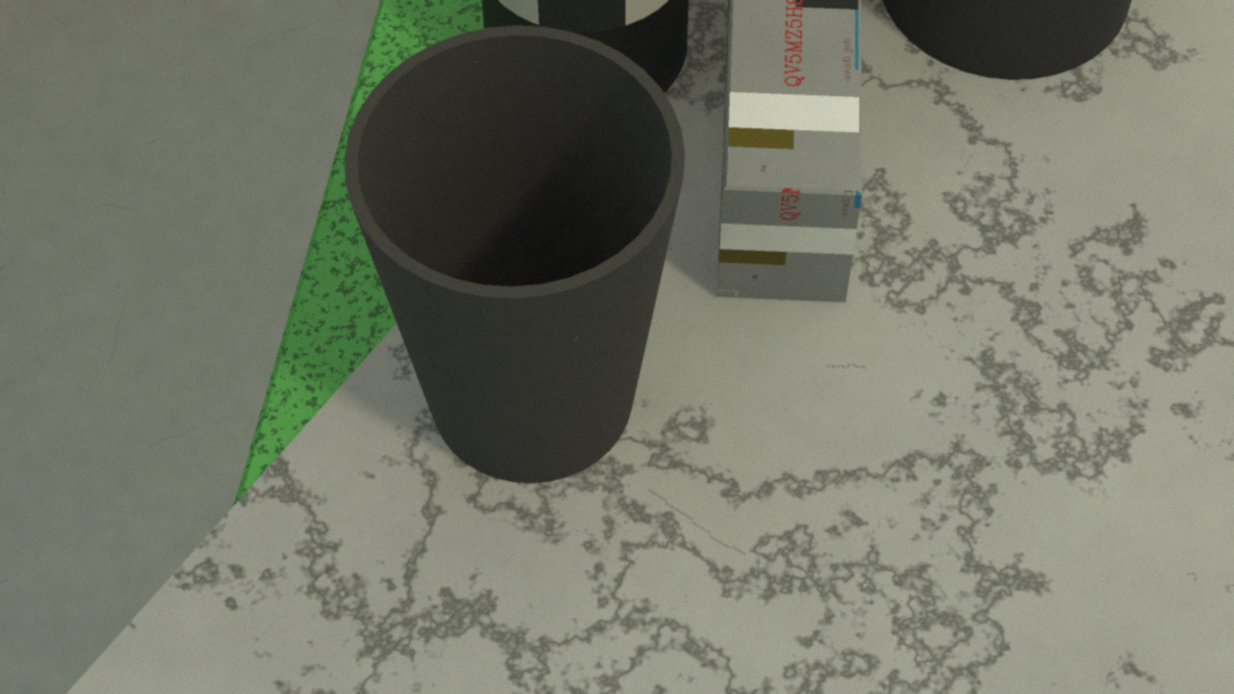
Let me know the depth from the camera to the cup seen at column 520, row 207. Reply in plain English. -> The camera depth at the cup seen at column 520, row 207 is 56.5 cm.
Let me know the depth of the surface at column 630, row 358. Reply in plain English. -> The camera depth at the surface at column 630, row 358 is 53.7 cm.
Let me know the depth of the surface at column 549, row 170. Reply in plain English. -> The camera depth at the surface at column 549, row 170 is 55.3 cm.
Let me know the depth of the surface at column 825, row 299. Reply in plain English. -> The camera depth at the surface at column 825, row 299 is 60.1 cm.
